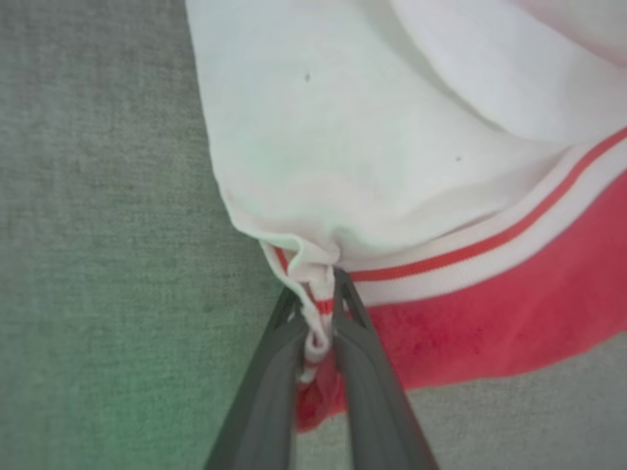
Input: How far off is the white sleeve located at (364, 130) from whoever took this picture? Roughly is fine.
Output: around 0.09 m
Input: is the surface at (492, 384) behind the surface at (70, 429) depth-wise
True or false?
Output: true
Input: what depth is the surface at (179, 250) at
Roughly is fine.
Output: around 0.09 m
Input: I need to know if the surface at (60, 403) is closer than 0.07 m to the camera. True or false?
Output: false
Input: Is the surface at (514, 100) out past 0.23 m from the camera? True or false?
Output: false
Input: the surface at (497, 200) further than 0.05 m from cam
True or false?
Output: true
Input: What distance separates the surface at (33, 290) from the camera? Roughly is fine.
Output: around 0.08 m
